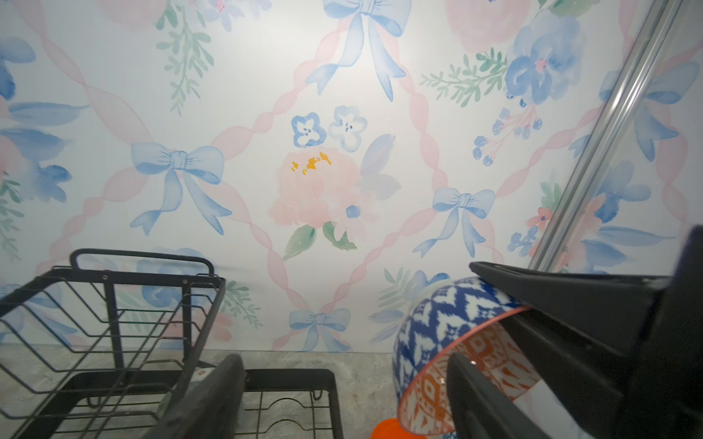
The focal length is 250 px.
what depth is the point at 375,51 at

41.9 cm.

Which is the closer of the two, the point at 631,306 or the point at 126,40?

The point at 631,306.

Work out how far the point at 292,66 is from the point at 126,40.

23.8 cm.

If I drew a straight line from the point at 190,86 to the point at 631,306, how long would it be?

51.8 cm.

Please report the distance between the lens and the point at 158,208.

44.3 cm.

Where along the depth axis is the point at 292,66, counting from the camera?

40.7 cm.

